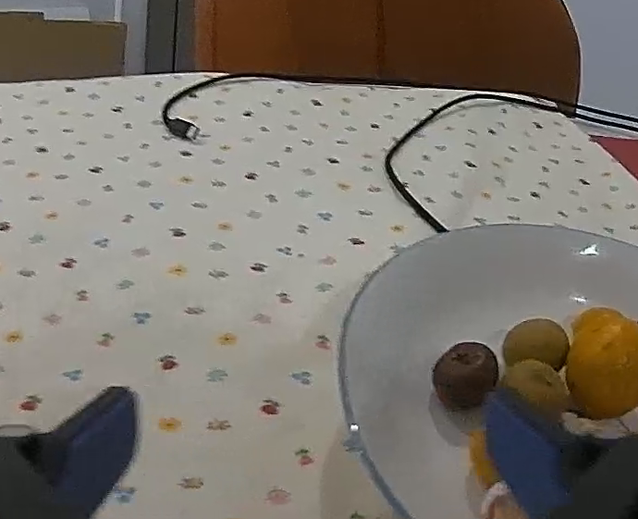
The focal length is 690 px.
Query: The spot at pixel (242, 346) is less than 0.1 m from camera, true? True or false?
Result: False
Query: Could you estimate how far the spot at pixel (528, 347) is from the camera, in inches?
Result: 10.3 in
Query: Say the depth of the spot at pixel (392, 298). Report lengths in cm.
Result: 26.2 cm
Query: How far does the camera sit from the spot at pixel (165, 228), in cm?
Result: 33.9 cm
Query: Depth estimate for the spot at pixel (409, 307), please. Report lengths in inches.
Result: 10.5 in
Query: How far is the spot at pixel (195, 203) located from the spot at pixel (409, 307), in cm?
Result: 14.8 cm
